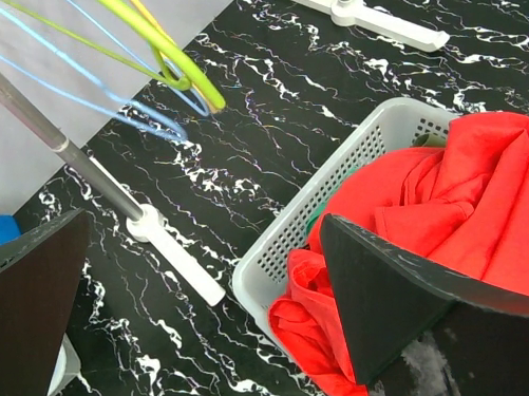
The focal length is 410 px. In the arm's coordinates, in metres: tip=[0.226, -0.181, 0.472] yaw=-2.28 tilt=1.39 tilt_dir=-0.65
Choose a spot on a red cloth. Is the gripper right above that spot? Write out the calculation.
Red cloth: pixel (461, 206)
Spot straight below the gripper: (301, 339)
Error right in the picture ≈ 0.156 m
Error up in the picture ≈ 0.090 m
Picture right, in the arm's axes = (cos(yaw), sin(yaw)) = (cos(-2.28), sin(-2.28)) = (-0.651, -0.759)
Picture up, in the arm's axes = (-sin(yaw), cos(yaw)) = (0.759, -0.651)
Move = error right × picture right + error up × picture up = 0.156 × (-0.651, -0.759) + 0.090 × (0.759, -0.651) = (-0.033, -0.177) m
Goal = tip + move = (0.226, -0.181) + (-0.033, -0.177) = (0.193, -0.358) m
Distance to move = √((-0.033)² + (-0.177)²) = 0.180 m
Lined up (within 0.02 m)? 0.180 ≥ 0.02, so no
